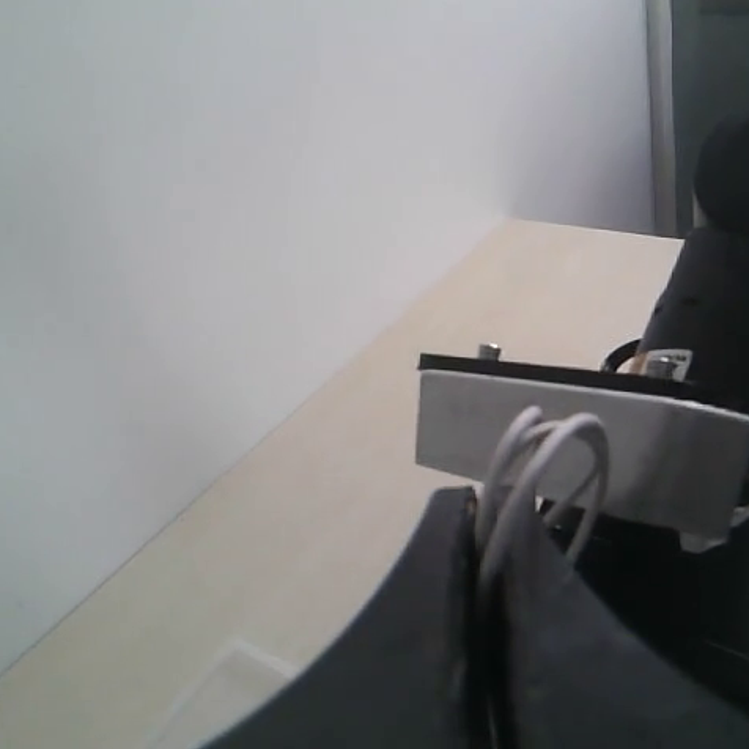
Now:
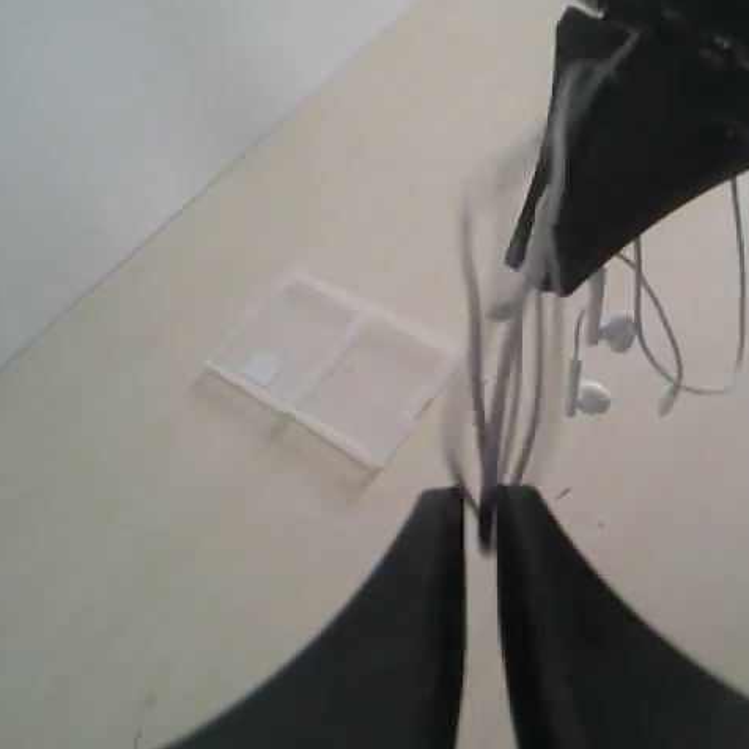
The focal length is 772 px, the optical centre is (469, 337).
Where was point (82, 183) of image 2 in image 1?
[15, 556]
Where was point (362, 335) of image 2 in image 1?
hidden
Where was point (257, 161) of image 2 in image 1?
[201, 514]
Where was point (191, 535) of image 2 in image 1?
out of view
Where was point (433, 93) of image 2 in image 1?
[380, 440]
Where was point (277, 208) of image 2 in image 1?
[220, 566]
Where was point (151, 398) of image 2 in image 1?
out of view
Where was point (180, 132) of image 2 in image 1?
[125, 494]
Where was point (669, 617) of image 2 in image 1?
out of view
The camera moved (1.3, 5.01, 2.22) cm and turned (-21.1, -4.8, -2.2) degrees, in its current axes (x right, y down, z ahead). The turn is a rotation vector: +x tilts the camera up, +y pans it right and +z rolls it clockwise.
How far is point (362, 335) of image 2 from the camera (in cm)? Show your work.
Same point in image 1: hidden, so can't triangulate
Estimated depth ~ 62.2 cm
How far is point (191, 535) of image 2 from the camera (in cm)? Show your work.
Same point in image 1: out of view, so can't triangulate
Estimated depth ~ 55.1 cm
